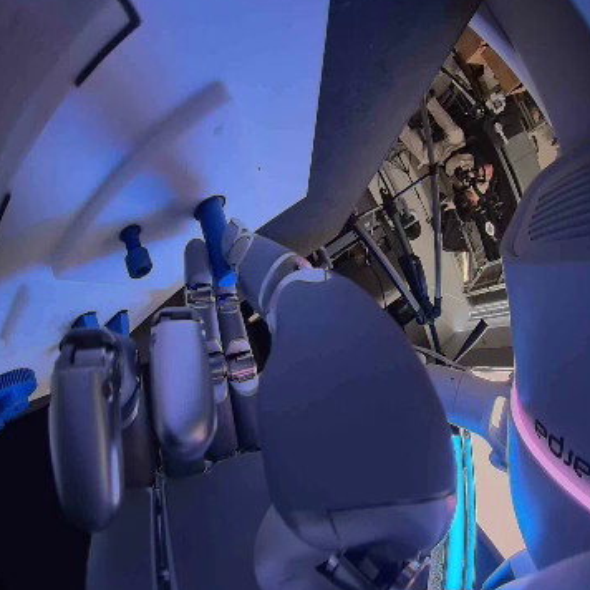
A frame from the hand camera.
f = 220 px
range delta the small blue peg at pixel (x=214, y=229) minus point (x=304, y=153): -41 mm
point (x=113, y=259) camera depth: 104 mm
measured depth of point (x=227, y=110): 86 mm
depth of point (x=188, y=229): 139 mm
